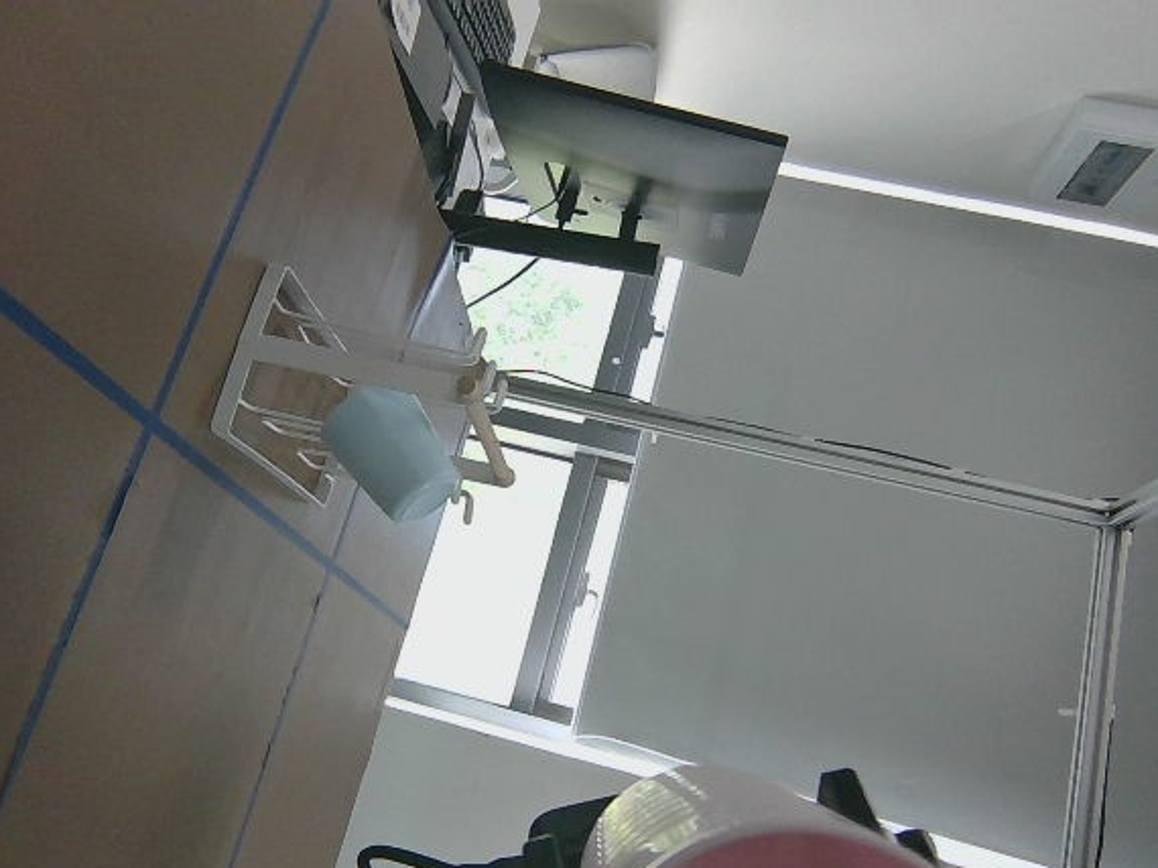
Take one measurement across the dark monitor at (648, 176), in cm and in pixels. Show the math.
Actual size ~ 31.1 cm
Endpoints: (501, 139), (765, 206)
Size in pixels = sqrt((765 - 501)**2 + (206 - 139)**2) = 272 px
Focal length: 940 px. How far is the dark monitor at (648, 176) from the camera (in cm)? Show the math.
Distance = focal length * actual size / size in pixels = 940 * 31.1 / 272 = 107.5 cm
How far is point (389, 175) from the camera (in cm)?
86.7
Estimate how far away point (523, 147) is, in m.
1.101
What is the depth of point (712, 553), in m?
2.573
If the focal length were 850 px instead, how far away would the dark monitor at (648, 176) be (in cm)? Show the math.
Distance = focal length * actual size / size in pixels = 850 * 31.1 / 272 = 97.2 cm
